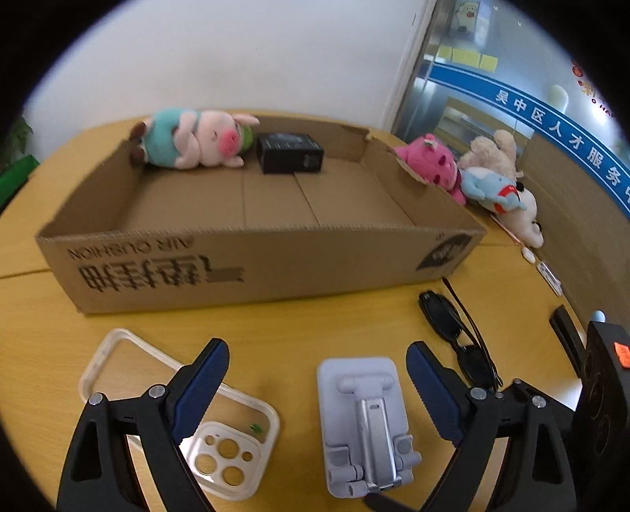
how far away is the plush pig located at 197,138 from the camera in this shot
(in centimetres) Roughly is fine.
28 cm
Check whether the spot at 314,171 lies at a greater depth than the beige plush located at 496,154.
no
How far away from the viewer does the black box located at 289,154 sit? (in centimetres) Roughly is fine.
34 cm
Judging by depth only, is the cardboard box located at 252,268 nearer to the viewer than the pink plush located at 429,166?
yes
Can you estimate how far the plush pig located at 197,138 is from the blue plush located at 492,189? (in centimetres) Roughly is fine.
60 cm
closer one? the blue plush located at 492,189 / the folded grey phone stand located at 366,425
the folded grey phone stand
The beige plush located at 496,154 from the spot at 285,215, distance? (in centimetres) Roughly is fine.
61 cm
camera to the spot at 113,295 distance pls
(in centimetres) Roughly is fine.
14 cm
